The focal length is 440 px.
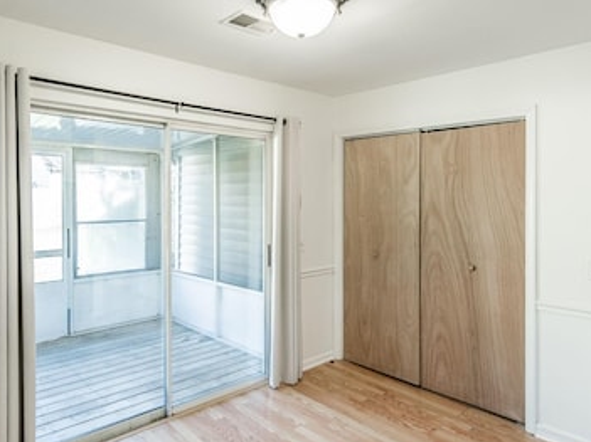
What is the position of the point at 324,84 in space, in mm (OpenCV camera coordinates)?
(239, -1175, 3705)

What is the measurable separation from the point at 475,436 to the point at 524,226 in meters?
1.41

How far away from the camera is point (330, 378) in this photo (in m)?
3.83

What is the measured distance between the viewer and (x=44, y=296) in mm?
2780

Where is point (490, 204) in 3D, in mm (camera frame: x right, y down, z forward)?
(1388, -131, 3194)

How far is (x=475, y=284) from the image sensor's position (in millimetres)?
3305

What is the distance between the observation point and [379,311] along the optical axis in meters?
3.92

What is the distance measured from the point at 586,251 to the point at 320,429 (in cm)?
203

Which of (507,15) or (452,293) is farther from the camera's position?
(452,293)

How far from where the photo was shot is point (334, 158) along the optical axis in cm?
417

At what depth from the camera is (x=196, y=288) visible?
3.89 m

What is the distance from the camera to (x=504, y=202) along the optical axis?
3127mm

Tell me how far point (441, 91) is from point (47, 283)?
123 inches

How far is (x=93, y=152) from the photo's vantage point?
283 centimetres

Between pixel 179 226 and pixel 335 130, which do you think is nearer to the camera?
pixel 179 226

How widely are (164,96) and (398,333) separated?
2655 mm

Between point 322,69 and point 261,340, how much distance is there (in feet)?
7.57

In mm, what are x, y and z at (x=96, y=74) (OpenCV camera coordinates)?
(-1220, -903, 2594)

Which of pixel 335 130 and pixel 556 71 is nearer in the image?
pixel 556 71

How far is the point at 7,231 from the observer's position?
2.17 meters

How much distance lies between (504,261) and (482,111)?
1.07 metres

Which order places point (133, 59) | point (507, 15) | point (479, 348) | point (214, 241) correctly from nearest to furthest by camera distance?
point (507, 15) < point (133, 59) < point (479, 348) < point (214, 241)

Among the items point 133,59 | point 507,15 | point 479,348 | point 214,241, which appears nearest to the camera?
point 507,15
